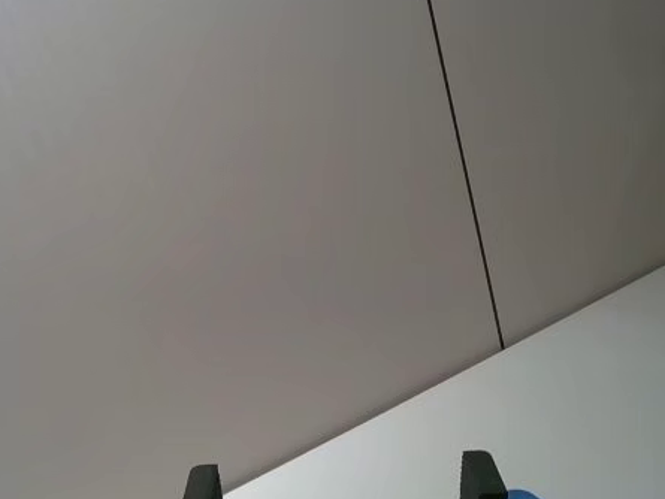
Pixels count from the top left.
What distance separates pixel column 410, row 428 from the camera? 57.2 cm
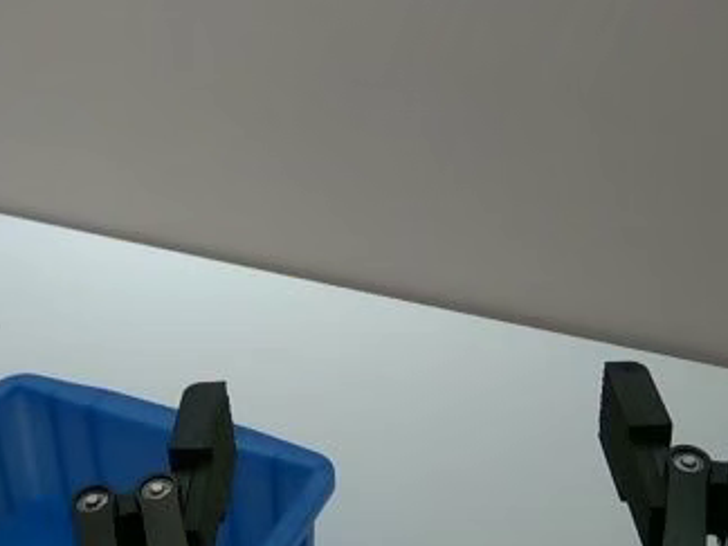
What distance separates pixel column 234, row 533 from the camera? 42.8 cm
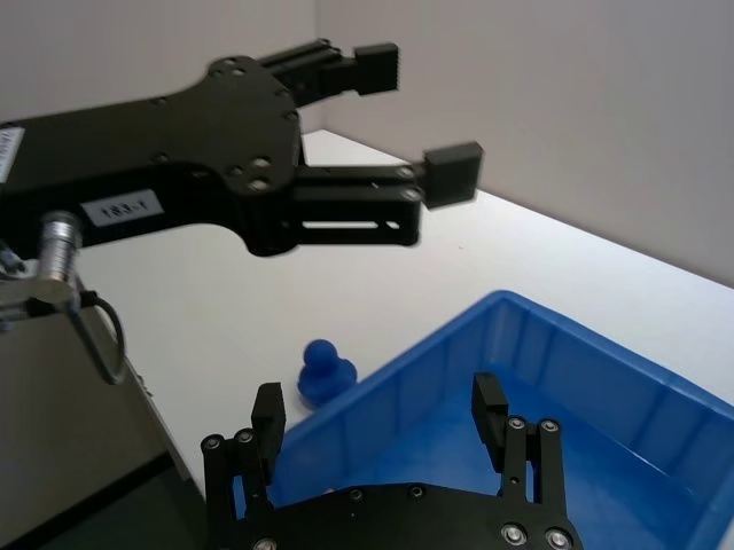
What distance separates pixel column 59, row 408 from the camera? 82.6 cm
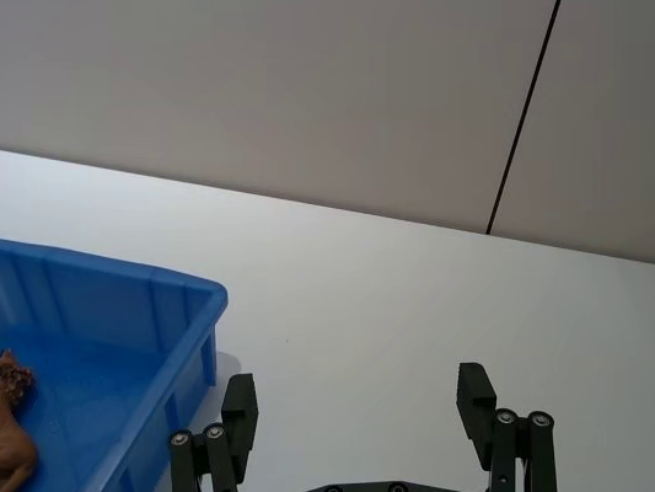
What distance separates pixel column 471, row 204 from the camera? 50.8 cm
